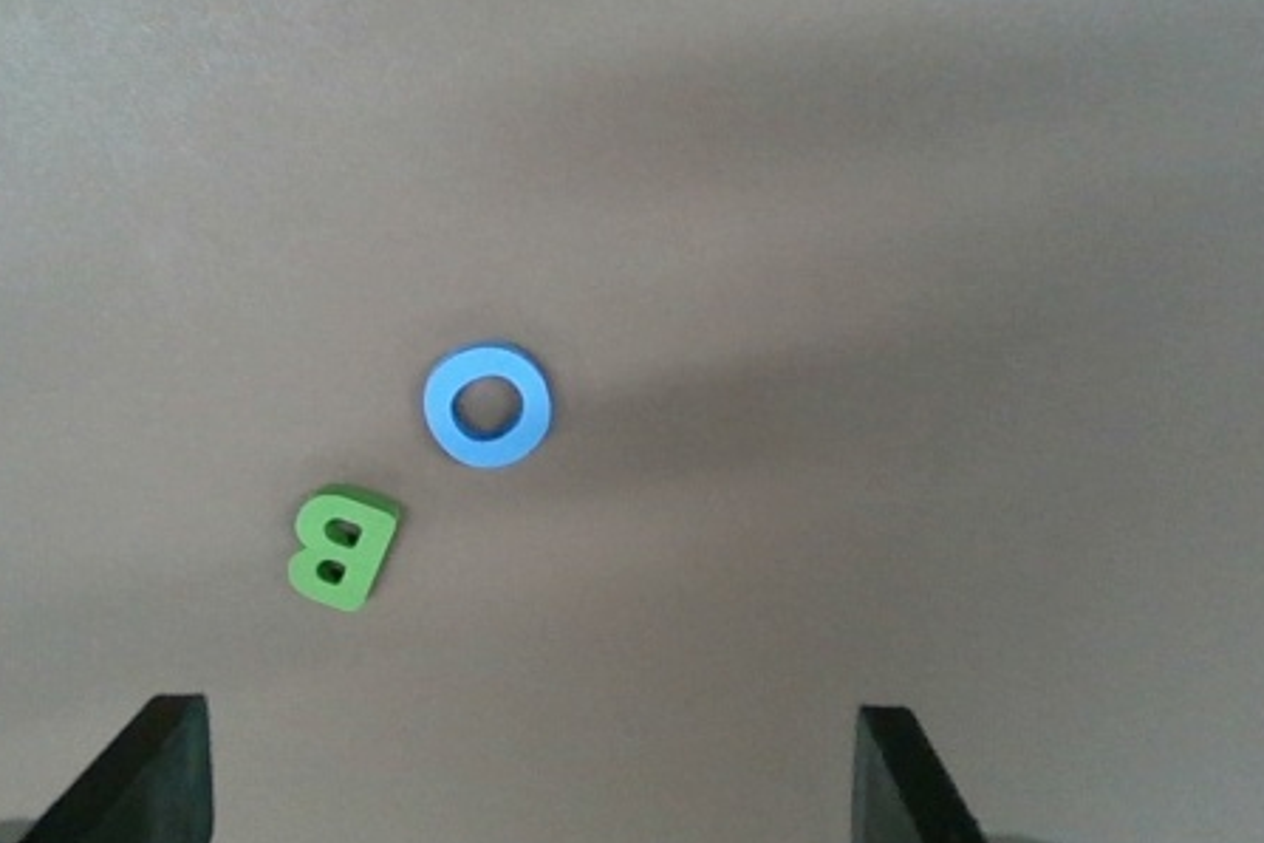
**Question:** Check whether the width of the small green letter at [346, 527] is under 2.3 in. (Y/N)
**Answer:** Y

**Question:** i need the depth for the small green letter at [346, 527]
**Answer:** 11.7 in

